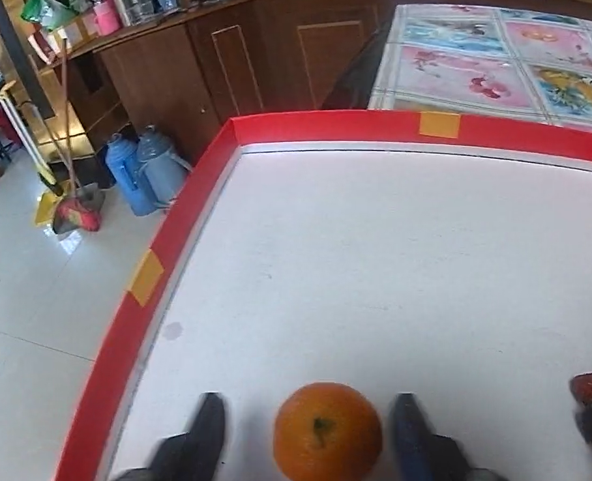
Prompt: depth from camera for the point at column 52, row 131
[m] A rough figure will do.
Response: approximately 1.7 m

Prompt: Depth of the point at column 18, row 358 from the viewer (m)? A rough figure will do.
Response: approximately 1.2 m

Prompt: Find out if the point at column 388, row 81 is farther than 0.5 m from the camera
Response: nope

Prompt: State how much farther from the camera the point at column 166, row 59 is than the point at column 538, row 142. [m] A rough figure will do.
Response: approximately 1.1 m

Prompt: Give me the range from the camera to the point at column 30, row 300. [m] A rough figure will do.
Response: approximately 1.4 m

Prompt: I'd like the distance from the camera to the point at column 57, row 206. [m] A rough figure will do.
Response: approximately 1.8 m

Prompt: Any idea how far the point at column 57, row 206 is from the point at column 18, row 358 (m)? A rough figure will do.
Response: approximately 0.8 m

